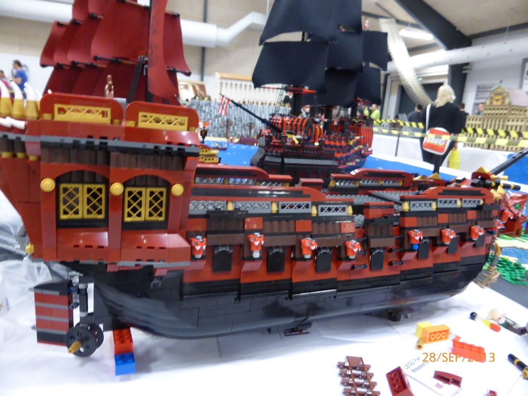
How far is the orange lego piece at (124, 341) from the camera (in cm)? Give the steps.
Edge pixels: (123, 328), (123, 354)
True span ≈ 2.4 cm
Apparent span = 354 − 328 = 26 px
Focal length ≈ 370 px
Depth = focal length × true span / apparent span = 370 × 2.4 / 26 = 34.2 cm
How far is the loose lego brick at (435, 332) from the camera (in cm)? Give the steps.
Edge pixels: (420, 337), (449, 333)
True span ≈ 3.5 cm
Apparent span = √((449 − 420)² + (337 − 333)²) = 29 px
Depth = focal length × true span / apparent span = 370 × 3.5 / 29 = 44.7 cm
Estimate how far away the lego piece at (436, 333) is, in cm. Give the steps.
Edge pixels: (420, 338), (449, 333)
True span ≈ 3.5 cm
Apparent span = √((449 − 420)² + (338 − 333)²) = 29 px
Depth = focal length × true span / apparent span = 370 × 3.5 / 29 = 44.7 cm
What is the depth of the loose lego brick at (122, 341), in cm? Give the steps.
Edge pixels: (123, 328), (122, 354)
True span ≈ 2.4 cm
Apparent span = √((123 − 122)² + (354 − 328)²) = 26 px
Depth = focal length × true span / apparent span = 370 × 2.4 / 26 = 34.2 cm
